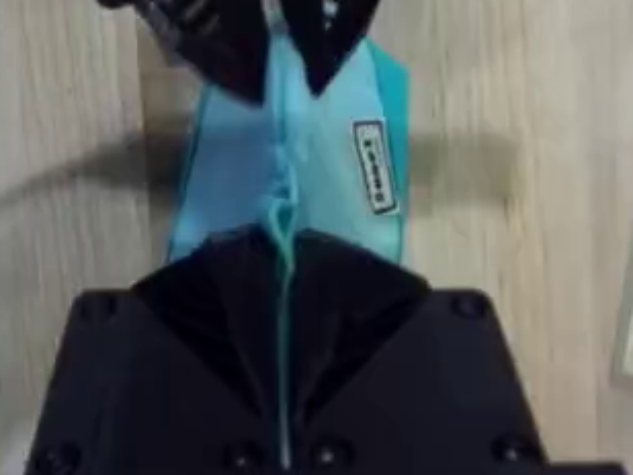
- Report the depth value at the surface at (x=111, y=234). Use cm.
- 29.4 centimetres
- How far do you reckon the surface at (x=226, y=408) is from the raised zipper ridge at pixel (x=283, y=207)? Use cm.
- 6.8 centimetres
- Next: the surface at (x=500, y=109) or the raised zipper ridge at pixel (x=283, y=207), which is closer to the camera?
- the raised zipper ridge at pixel (x=283, y=207)
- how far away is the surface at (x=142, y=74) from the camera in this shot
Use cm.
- 28.9 centimetres
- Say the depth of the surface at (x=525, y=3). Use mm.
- 305 millimetres
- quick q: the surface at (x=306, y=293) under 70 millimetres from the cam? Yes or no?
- no
